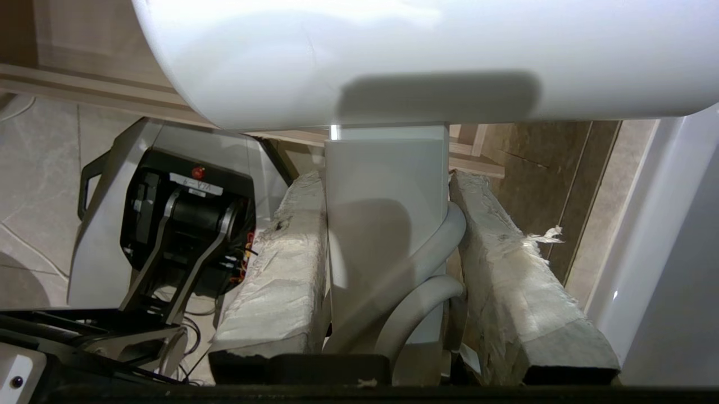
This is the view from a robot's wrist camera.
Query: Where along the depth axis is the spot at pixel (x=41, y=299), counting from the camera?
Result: 131.5 centimetres
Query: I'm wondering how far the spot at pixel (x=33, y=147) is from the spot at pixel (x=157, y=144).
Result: 57.4 centimetres
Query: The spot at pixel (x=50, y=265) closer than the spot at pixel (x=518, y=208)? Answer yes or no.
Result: no
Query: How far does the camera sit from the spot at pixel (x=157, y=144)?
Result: 82.8 centimetres
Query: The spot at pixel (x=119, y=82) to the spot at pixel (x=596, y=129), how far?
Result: 91.5 centimetres
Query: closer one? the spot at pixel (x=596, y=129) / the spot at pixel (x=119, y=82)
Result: the spot at pixel (x=596, y=129)
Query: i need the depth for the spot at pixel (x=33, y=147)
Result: 107.9 centimetres
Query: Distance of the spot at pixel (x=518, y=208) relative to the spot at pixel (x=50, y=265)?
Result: 152.9 centimetres
